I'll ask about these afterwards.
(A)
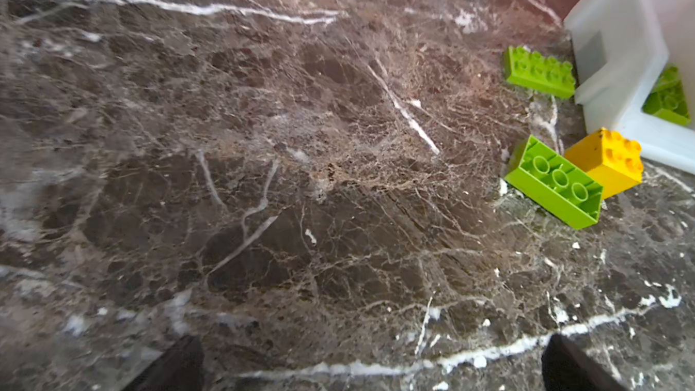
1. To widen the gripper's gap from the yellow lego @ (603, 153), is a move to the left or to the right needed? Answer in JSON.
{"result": "left"}
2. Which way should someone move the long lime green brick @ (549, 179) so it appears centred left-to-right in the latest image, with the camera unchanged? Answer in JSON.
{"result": "left"}
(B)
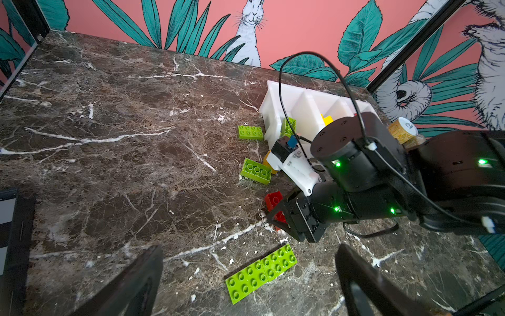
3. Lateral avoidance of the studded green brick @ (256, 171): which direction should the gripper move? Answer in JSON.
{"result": "left"}
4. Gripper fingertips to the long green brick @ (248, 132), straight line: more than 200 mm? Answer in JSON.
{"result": true}
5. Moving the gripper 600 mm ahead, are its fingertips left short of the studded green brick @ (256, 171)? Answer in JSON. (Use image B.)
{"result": false}
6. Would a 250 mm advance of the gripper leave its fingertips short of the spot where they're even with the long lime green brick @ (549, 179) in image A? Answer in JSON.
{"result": false}
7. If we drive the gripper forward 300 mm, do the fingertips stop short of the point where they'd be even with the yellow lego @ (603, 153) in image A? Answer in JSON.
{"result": false}
